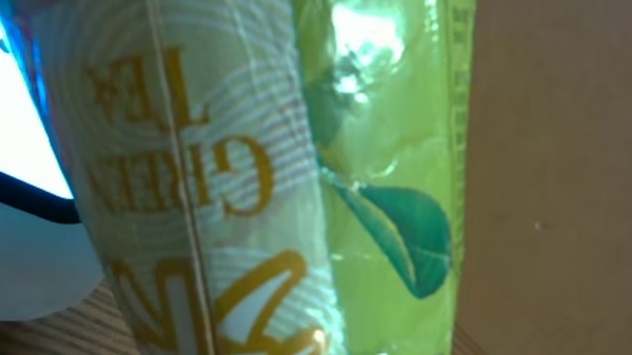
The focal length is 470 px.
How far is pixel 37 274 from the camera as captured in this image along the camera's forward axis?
12.4 centimetres

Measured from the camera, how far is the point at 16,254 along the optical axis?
0.118 m

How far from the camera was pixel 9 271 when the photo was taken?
0.394ft

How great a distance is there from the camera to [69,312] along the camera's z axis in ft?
0.557

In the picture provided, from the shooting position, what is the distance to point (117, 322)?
7.23 inches

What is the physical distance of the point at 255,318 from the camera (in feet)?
0.173

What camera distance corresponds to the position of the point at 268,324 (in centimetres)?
5.3
